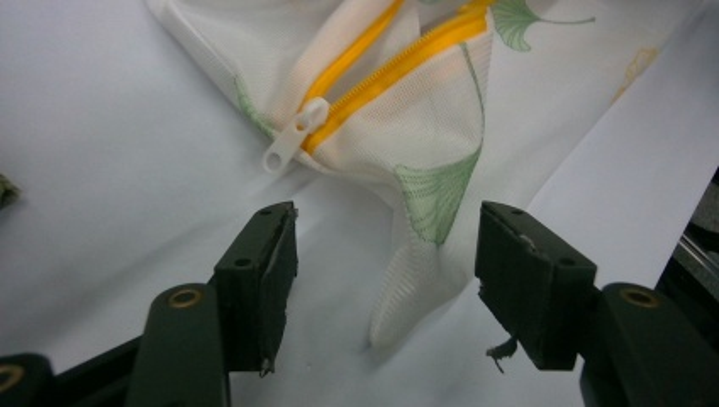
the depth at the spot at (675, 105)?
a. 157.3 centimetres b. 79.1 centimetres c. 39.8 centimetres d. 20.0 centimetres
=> d
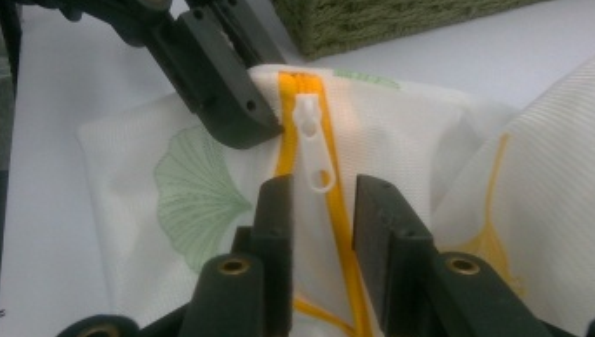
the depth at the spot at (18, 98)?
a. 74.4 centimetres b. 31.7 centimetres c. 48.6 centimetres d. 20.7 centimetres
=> d
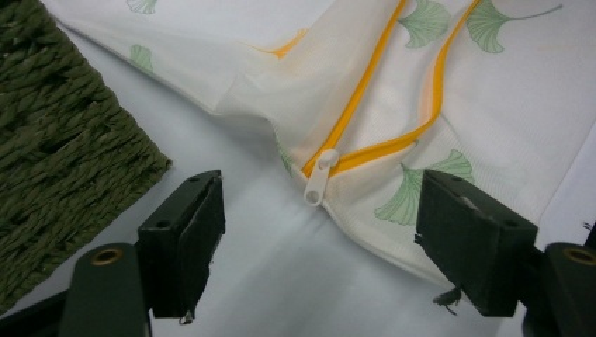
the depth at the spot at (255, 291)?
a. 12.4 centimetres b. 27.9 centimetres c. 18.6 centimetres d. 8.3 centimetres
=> a
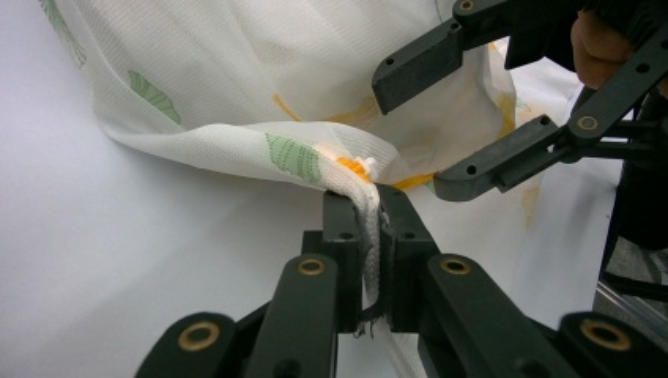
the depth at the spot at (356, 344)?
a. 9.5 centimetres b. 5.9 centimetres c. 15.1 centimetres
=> c
